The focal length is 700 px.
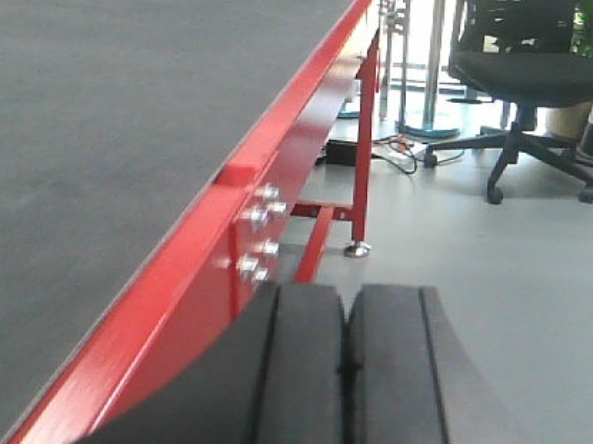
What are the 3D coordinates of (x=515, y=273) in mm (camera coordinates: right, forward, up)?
(635, 2025, -149)

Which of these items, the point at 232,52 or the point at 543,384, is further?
the point at 543,384

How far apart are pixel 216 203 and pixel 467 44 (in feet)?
7.925

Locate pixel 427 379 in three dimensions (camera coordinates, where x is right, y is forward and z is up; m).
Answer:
(0.018, 0.094, -0.021)

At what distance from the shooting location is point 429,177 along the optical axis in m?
2.670

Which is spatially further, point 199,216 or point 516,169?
point 516,169

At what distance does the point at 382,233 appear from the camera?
2236mm

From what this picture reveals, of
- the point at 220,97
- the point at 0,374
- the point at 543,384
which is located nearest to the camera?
the point at 0,374

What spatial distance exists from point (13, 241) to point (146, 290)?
9.8 centimetres

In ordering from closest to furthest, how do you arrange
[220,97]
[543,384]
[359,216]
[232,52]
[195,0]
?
1. [220,97]
2. [232,52]
3. [195,0]
4. [543,384]
5. [359,216]

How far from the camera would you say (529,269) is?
6.740 feet

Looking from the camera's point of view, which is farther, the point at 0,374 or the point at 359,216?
the point at 359,216

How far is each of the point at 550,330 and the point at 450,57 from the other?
1235 millimetres

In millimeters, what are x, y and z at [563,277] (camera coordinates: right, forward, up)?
(773, 2014, -161)

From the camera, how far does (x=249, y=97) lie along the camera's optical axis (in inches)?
28.66

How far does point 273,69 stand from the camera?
0.842 meters

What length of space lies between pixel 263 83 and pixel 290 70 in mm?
75

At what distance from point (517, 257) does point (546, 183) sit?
673 mm

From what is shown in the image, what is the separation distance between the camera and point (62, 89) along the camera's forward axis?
2.350 ft

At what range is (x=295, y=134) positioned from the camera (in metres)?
0.677

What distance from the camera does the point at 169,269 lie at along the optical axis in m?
0.419

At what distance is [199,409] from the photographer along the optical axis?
8.6 cm

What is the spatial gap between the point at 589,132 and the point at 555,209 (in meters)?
0.628
